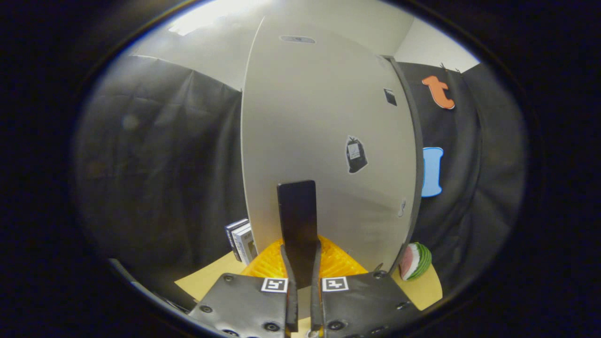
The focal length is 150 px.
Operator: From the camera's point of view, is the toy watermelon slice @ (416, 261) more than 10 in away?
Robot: Yes
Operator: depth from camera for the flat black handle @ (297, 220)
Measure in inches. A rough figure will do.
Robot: Maybe 5 in.
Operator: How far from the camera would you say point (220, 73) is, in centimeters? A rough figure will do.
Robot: 82 cm from the camera.
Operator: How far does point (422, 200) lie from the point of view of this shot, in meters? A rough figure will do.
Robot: It's 0.59 m away.
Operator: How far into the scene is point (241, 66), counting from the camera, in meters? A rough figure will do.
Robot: About 0.93 m.
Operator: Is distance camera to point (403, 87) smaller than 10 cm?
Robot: No
